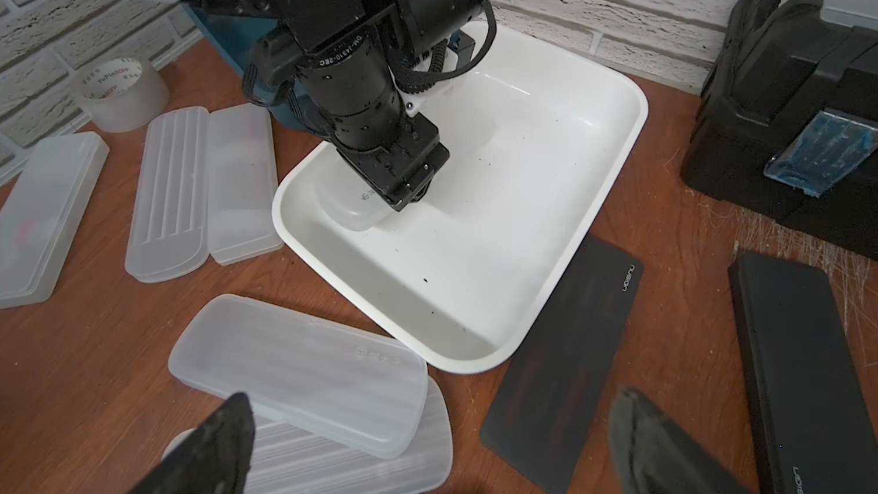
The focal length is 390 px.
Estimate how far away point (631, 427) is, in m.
0.09
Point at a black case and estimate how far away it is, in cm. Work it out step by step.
Pixel: (562, 361)
Endpoints: (518, 472), (614, 245)
Span in pixels = √((614 - 518)² + (472 - 245)²) = 246 px
True span ≈ 19.7 cm
Depth = focal length · true span / span in pixels = 390 · 19.7 / 246 = 31.2 cm
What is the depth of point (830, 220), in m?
0.37
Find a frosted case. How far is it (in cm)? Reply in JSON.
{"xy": [349, 209], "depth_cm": 38.7}
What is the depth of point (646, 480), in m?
0.09
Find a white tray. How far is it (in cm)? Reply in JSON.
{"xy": [500, 270], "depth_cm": 38.2}
